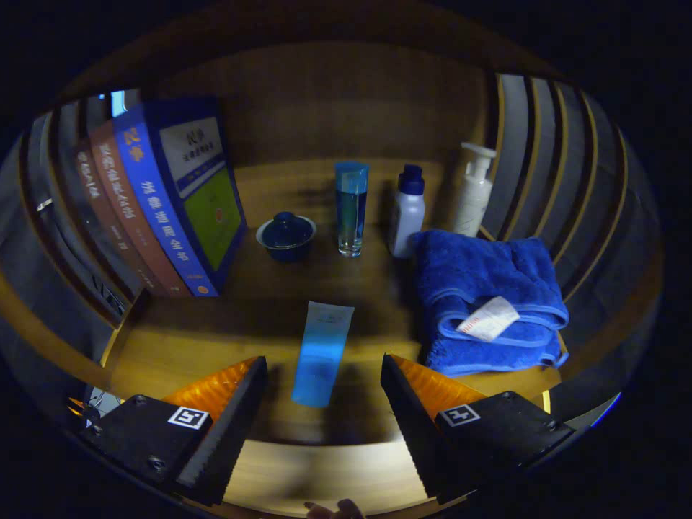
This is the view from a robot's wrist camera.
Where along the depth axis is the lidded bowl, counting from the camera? 0.268m
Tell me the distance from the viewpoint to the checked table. I don't see any checked table in this image.
